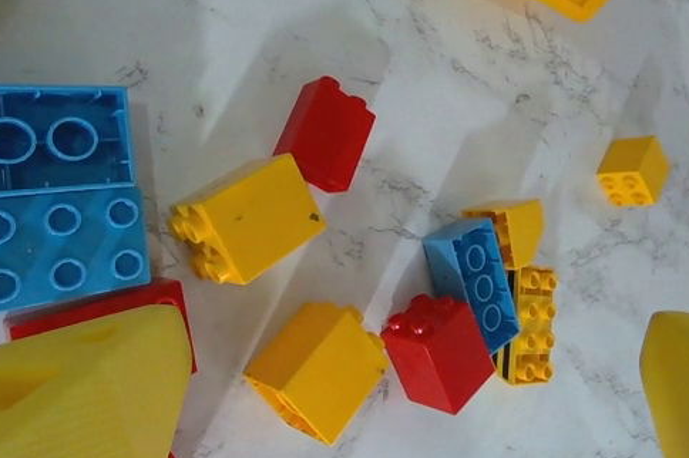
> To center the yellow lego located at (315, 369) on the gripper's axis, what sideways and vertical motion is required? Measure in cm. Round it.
It's 4 cm to the left and 9 cm down.
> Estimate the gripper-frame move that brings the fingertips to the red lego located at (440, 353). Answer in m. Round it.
Using the gripper's own axes, the move from the fingertips to the red lego located at (440, 353) is 0.01 m to the right, 0.12 m down and 0.10 m forward.
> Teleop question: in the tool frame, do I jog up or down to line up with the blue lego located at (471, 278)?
For pointing at the blue lego located at (471, 278), the required vertical shift in the gripper's frame is down.
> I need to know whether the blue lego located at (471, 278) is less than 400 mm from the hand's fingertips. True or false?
true
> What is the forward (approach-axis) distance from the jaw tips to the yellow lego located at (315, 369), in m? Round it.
0.07 m.
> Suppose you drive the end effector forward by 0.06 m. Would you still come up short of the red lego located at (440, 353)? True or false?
true
